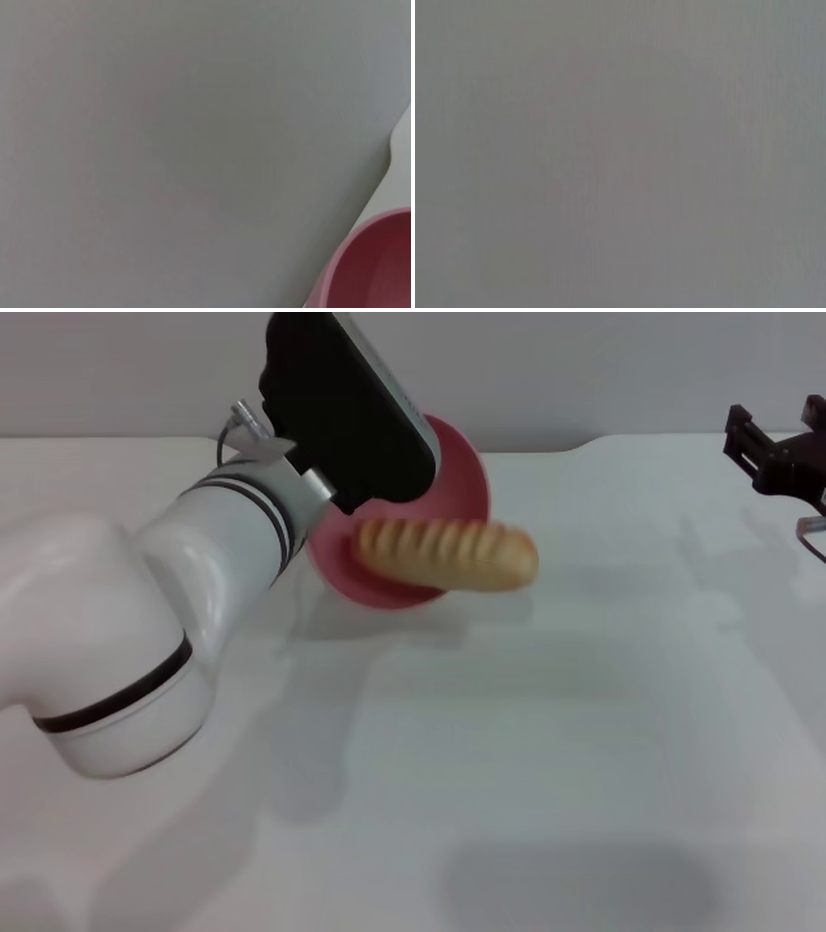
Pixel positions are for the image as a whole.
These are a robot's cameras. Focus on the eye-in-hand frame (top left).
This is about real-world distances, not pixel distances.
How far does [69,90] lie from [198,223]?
15.5 centimetres

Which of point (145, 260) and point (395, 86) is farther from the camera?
point (395, 86)

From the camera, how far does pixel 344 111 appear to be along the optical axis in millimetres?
416

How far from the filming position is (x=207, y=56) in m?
0.33

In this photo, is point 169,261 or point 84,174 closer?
point 84,174

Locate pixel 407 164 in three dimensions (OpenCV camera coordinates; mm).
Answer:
(210, 8, 403)

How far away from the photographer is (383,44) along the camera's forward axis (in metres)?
0.43

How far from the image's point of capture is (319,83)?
0.39 metres

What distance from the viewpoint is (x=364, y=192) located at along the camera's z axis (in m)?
0.44

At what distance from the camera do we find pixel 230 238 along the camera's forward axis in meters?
0.36

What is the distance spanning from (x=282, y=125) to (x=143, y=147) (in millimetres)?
144

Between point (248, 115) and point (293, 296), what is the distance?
0.654 feet

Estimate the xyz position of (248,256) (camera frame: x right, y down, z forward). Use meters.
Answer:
(0.046, 0.097, 0.378)

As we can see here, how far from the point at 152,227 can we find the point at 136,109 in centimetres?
9.8

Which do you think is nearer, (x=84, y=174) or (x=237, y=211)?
(x=84, y=174)

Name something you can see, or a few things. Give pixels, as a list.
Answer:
- bowl [376,265]

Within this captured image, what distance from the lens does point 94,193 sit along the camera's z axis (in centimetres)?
29.3

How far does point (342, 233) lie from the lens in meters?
0.43
